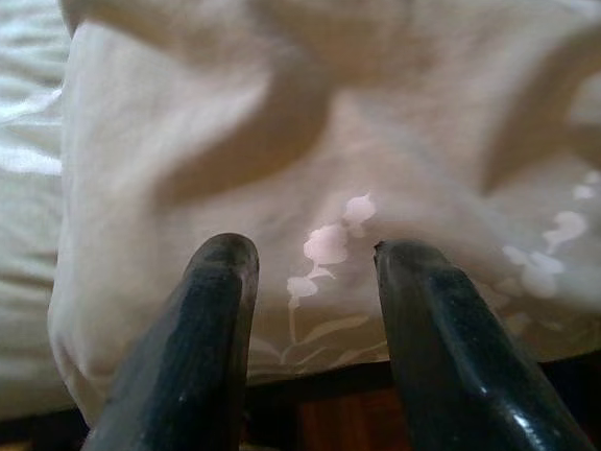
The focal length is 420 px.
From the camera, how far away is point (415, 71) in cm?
15.5

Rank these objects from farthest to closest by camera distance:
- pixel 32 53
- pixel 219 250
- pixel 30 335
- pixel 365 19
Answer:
1. pixel 32 53
2. pixel 30 335
3. pixel 365 19
4. pixel 219 250

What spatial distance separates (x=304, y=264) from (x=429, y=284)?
0.094 m

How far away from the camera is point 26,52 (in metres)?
0.276

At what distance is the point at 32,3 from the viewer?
11.31 inches

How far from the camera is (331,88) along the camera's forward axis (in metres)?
0.156

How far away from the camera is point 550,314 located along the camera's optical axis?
0.562 ft

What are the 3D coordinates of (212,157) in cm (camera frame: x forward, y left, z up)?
(16.1, 3.4, 2.6)

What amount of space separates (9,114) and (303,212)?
8.38 inches

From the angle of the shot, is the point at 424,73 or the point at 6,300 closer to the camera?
the point at 424,73

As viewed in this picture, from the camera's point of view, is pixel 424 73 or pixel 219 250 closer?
pixel 219 250

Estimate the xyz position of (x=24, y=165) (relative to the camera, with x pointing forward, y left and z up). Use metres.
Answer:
(0.247, 0.163, 0.035)

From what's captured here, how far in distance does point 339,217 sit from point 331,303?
34mm

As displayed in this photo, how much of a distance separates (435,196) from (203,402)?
0.132m

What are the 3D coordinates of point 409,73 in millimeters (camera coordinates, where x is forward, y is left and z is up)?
(156, -41, 57)

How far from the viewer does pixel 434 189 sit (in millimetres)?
164

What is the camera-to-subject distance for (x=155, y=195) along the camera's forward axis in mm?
166

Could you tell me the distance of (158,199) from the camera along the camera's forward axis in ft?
0.546

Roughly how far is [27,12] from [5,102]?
0.072 meters

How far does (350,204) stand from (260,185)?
3.7cm

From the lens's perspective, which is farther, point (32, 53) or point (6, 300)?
point (32, 53)

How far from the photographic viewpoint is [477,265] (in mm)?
166

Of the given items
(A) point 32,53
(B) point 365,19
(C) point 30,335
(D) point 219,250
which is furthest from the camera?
(A) point 32,53
